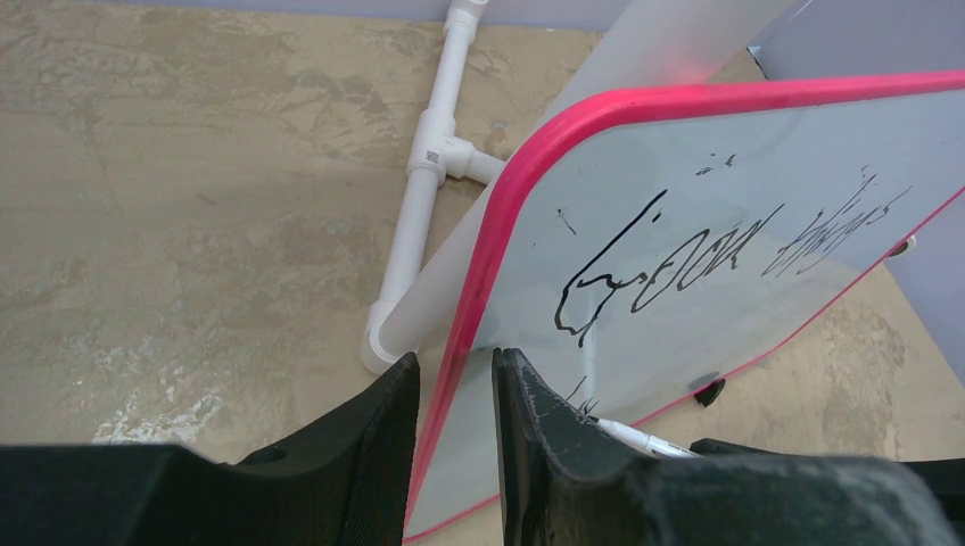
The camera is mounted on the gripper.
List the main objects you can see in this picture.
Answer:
Whiteboard, white pipes, white pen, black gripper jaws
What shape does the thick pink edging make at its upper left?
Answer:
It makes a smooth, rounded corner.
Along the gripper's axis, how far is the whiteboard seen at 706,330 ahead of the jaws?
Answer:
~7.5 centimeters
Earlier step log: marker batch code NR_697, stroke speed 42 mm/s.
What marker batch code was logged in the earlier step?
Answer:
The marker batch code was NR_697.
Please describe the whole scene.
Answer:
A tilted white board with black scribbles on it stands above a worn, tan floor, with white pipes behind it. Two dark gripper jaws reach in from the bottom of the view, and a white pen is touching or close to the board near some of the marks.
